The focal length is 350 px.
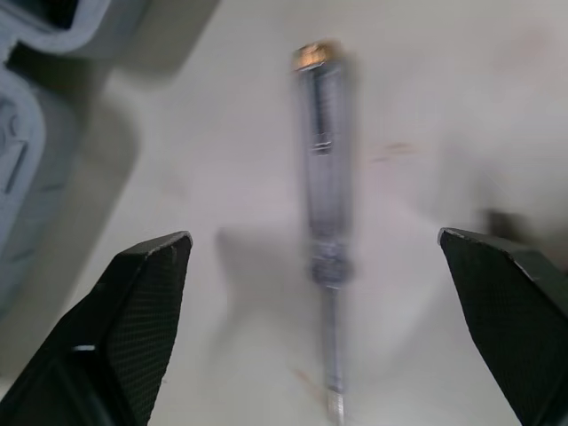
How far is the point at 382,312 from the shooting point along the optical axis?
0.116 meters

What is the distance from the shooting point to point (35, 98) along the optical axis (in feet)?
0.309

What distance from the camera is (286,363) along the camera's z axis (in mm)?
125

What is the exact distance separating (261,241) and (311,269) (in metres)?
0.019

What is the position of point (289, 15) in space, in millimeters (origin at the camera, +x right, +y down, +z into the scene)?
(1, -56, 99)

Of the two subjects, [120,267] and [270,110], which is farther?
[270,110]

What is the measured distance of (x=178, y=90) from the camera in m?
0.106

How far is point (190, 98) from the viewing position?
106 mm

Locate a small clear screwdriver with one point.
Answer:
[319, 160]

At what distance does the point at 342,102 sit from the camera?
0.102 m

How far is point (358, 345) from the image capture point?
0.120 m

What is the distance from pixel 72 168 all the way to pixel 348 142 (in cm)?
8.8

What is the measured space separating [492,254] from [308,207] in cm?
5.3

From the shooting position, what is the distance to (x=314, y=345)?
122 mm

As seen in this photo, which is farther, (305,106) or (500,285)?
(305,106)

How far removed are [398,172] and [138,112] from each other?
8.3 cm

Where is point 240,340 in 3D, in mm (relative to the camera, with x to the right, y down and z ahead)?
(-16, 46, 124)
